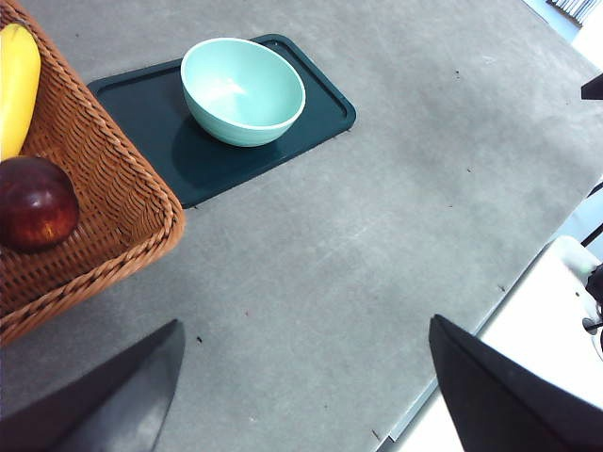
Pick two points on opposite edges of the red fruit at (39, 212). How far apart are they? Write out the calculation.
Physical size ≈ 6.4 cm
Edges: (39, 158), (39, 250)
Size in the image = 250 - 158 = 92 px
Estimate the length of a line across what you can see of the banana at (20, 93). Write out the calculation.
Physical size ≈ 10.4 cm
Edges: (20, 24), (20, 150)
Size in the image = 150 - 24 = 126 px
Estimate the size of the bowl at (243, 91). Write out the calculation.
Physical size ≈ 12.1 cm
Edges: (196, 45), (283, 133)
Size in the image = √((283 - 196)² + (133 - 45)²) = 124 px
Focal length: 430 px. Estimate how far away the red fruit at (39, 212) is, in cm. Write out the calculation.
Distance = focal length · physical size / size in the image = 430 · 6.4 / 92 = 29.9 cm
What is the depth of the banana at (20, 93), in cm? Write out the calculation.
Distance = focal length · physical size / size in the image = 430 · 10.4 / 126 = 35.5 cm
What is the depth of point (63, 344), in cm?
30.5
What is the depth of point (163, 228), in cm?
30.4
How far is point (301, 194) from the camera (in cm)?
44.2
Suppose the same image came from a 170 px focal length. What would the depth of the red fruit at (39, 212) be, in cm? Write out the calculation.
Distance = focal length · physical size / size in the image = 170 · 6.4 / 92 = 11.8 cm
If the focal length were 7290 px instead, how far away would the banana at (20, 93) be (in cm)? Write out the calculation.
Distance = focal length · physical size / size in the image = 7290 · 10.4 / 126 = 601.7 cm
